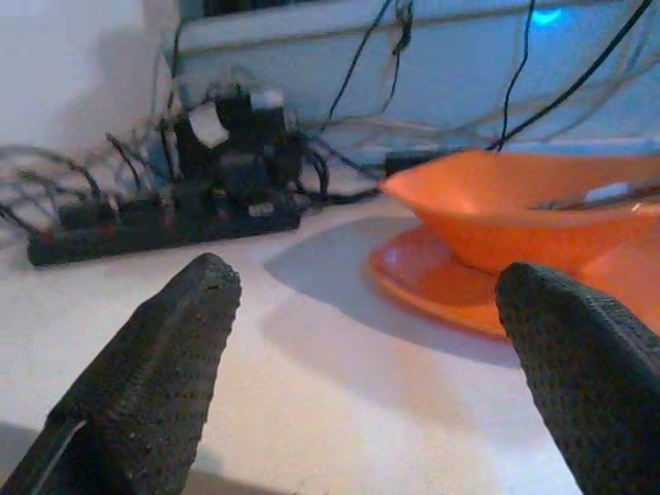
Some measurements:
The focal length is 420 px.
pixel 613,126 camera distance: 52.9 centimetres
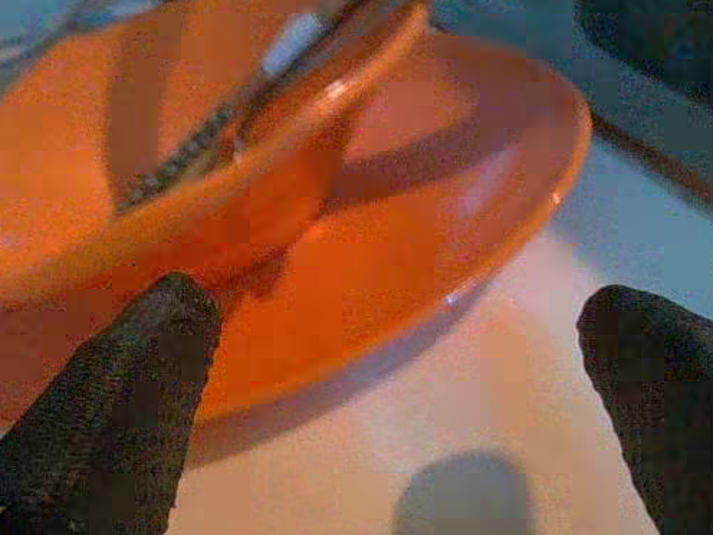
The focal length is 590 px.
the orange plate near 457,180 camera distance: 17.8 centimetres
